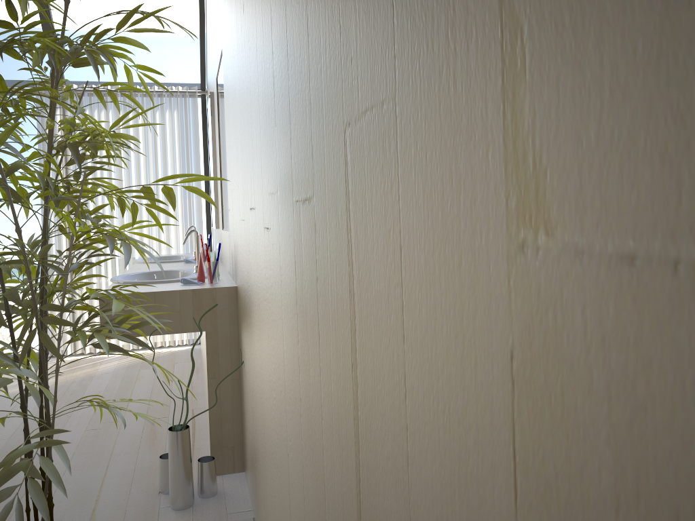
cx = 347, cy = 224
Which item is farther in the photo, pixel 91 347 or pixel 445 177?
pixel 91 347

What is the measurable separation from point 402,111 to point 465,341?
204mm

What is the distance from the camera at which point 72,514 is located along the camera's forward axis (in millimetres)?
2184

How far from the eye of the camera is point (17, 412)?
1.25 m

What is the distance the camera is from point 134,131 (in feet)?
15.6

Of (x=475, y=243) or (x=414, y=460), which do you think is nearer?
(x=475, y=243)

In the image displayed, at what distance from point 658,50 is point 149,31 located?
132 centimetres

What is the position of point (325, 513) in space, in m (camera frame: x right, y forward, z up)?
(-0.03, 0.89, -0.43)

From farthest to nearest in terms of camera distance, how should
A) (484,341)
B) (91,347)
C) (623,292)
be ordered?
(91,347) → (484,341) → (623,292)

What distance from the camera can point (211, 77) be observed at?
13.2ft

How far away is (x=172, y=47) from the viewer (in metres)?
14.6

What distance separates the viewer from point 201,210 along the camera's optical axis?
4.83 meters

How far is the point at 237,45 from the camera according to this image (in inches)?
79.3

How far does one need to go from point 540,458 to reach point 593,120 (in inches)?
7.1

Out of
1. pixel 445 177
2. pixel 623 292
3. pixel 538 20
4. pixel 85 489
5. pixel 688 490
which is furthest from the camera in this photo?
pixel 85 489

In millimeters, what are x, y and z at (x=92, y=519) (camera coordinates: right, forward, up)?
(-908, 2141, -1054)

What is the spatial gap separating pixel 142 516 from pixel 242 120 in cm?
145

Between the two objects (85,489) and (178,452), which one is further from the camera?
(85,489)

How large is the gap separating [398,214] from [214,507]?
2.04 m

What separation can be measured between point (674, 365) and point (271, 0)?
3.75 ft

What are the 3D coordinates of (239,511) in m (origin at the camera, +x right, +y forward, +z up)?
(-0.39, 2.17, -1.03)

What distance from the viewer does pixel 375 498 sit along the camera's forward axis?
0.63 metres

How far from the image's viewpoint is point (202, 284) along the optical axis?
257cm
